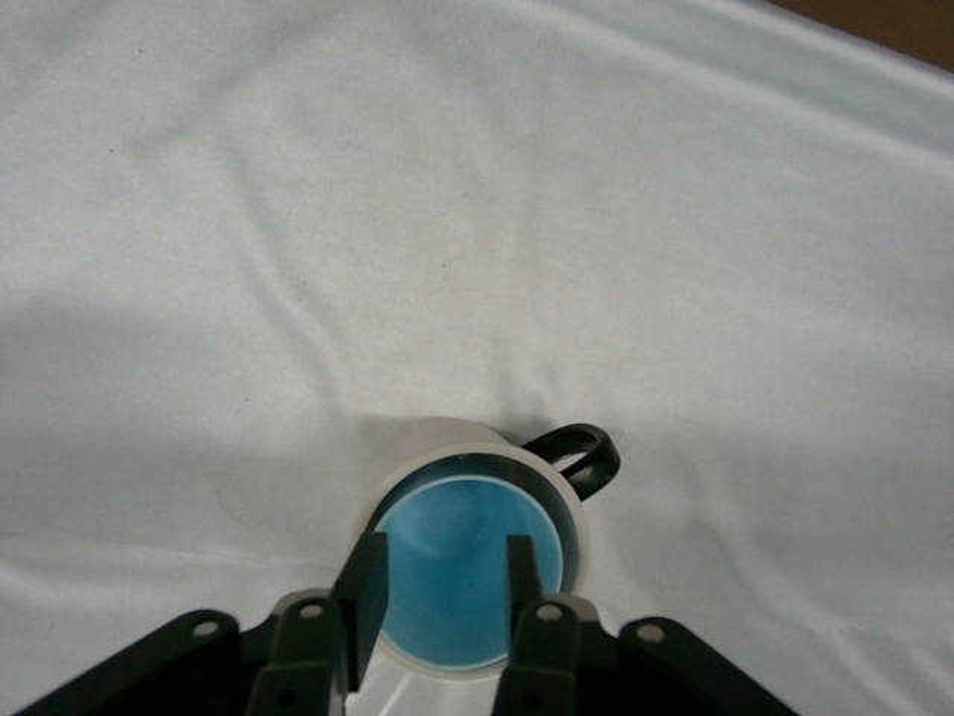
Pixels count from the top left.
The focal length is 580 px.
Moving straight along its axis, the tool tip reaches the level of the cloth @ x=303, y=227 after 0.126 meters.
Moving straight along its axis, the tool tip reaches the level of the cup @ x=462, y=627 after 0.042 meters.
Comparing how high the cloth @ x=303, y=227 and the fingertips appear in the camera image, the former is higher.
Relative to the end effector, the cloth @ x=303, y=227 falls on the left.
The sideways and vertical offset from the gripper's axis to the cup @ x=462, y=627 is 0.003 meters to the right and 0.037 meters down.
